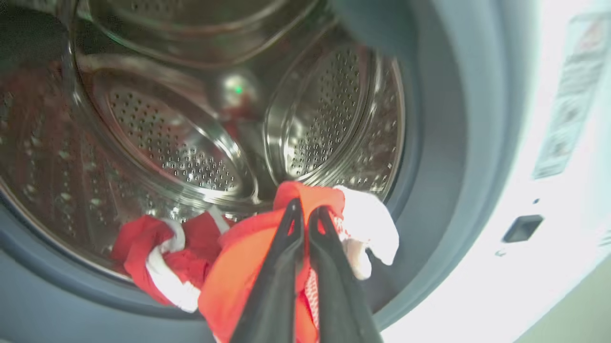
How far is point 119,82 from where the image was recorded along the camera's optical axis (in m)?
0.387

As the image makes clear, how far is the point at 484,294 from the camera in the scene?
0.190m

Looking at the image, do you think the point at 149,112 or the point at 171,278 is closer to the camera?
the point at 171,278

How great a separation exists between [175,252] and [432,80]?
0.943 feet

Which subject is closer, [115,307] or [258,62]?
[115,307]

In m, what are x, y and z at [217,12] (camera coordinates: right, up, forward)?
(-0.134, 0.258, 0.335)

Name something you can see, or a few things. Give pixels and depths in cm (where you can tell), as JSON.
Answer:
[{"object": "clothes", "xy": [248, 248]}, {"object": "steel drum", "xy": [167, 143], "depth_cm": 44.8}]

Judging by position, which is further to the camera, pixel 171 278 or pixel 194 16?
pixel 194 16

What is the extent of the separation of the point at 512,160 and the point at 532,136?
15mm

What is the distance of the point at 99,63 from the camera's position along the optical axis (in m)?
0.361

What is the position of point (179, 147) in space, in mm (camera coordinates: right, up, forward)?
(-252, 72, 454)

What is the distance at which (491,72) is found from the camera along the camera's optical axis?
0.093 meters

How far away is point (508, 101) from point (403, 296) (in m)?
0.142

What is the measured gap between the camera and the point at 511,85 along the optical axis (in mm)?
99

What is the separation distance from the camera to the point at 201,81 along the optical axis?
16.30 inches

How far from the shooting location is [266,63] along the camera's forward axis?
1.339 ft

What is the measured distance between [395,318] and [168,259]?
23.2 cm

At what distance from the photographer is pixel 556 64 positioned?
0.097m
